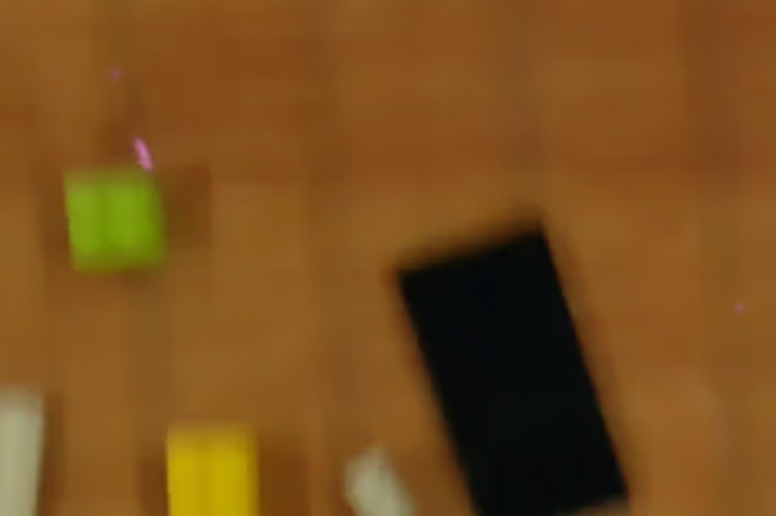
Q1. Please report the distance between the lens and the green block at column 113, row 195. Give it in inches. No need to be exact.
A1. 12 in

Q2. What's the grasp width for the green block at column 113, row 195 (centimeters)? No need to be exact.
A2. 2 cm

